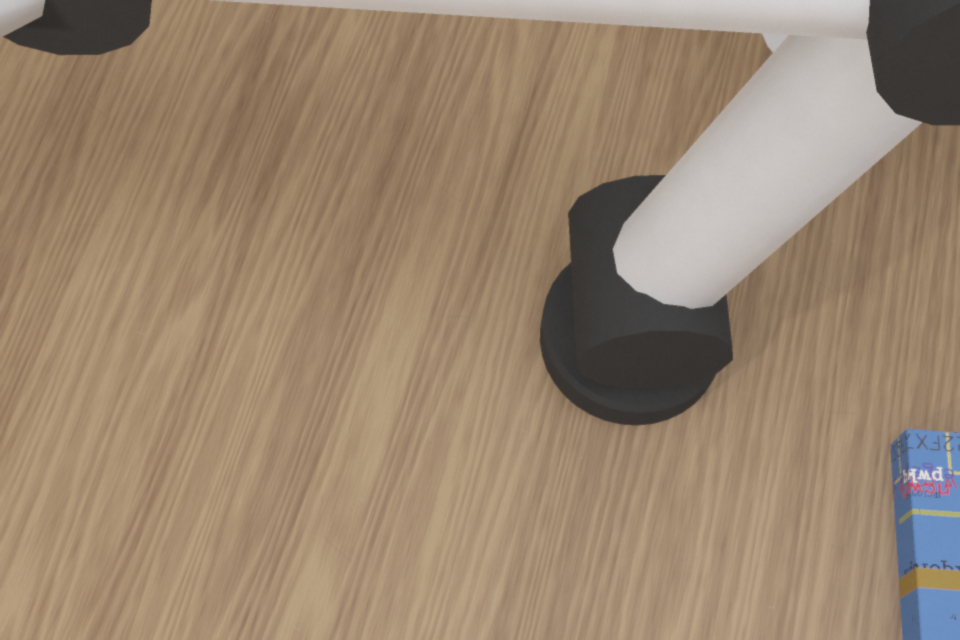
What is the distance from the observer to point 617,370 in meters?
0.83

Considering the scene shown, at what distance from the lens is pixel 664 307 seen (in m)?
0.78

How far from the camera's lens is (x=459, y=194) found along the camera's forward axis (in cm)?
97.7

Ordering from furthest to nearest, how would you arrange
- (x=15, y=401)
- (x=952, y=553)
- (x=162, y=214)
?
1. (x=162, y=214)
2. (x=15, y=401)
3. (x=952, y=553)

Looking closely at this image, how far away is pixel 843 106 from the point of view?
59.7 cm

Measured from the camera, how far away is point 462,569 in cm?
86.2

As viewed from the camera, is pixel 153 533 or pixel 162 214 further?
pixel 162 214

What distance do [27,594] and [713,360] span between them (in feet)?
1.56

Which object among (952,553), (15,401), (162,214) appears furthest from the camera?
(162,214)

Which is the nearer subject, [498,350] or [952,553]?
[952,553]

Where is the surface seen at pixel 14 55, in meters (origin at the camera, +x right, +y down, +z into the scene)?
(-0.369, -0.209, 1.019)

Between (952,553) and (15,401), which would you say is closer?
(952,553)

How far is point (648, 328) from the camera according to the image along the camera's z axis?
77.7cm

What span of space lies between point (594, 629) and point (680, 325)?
0.22 m

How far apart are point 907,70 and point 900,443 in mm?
413

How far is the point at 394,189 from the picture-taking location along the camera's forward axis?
97.8cm

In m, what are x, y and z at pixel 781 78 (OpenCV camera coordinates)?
(0.146, -0.117, 0.624)

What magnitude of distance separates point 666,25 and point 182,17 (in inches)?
22.14

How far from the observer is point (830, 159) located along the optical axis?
62.9 centimetres

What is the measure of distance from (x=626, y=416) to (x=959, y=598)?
0.24 m

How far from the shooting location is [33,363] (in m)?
0.92

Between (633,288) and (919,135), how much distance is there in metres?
0.35

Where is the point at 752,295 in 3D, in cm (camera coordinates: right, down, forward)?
(20.1, -1.8, 94.8)
